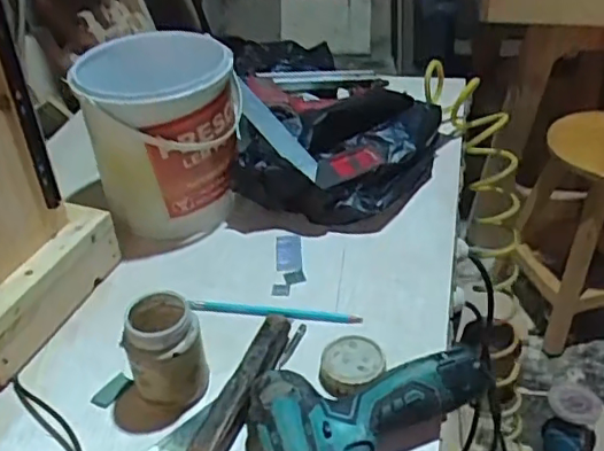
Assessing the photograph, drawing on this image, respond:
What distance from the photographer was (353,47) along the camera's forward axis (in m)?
2.32

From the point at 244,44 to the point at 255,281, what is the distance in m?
0.54

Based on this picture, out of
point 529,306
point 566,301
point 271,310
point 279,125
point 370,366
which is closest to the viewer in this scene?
point 370,366

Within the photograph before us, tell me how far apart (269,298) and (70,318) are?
218 mm

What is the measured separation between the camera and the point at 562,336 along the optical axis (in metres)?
1.65

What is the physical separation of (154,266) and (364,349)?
0.27 metres

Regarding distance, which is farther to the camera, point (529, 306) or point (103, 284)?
point (529, 306)

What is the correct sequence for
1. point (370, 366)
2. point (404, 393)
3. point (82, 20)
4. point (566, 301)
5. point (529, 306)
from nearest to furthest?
point (404, 393)
point (370, 366)
point (82, 20)
point (566, 301)
point (529, 306)

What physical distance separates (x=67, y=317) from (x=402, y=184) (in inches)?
16.57

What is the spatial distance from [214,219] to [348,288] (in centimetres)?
19.9

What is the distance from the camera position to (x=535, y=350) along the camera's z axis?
165.0 cm

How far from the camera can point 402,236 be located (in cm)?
78.1

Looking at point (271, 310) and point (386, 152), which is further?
point (386, 152)

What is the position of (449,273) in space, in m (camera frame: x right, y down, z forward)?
(0.168, 0.055, 0.762)

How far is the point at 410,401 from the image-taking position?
54.9 cm

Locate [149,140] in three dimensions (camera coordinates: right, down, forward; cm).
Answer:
(-16.4, -9.1, 72.2)

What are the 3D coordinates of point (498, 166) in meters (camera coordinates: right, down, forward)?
(0.288, -0.086, 0.979)

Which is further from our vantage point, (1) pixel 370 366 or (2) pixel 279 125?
(2) pixel 279 125

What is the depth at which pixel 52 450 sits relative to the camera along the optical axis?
0.58 metres

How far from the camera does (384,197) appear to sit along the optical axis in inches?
31.73

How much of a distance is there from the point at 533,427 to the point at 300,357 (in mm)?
1088

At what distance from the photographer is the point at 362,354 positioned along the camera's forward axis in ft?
2.07

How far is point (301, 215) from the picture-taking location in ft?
2.63
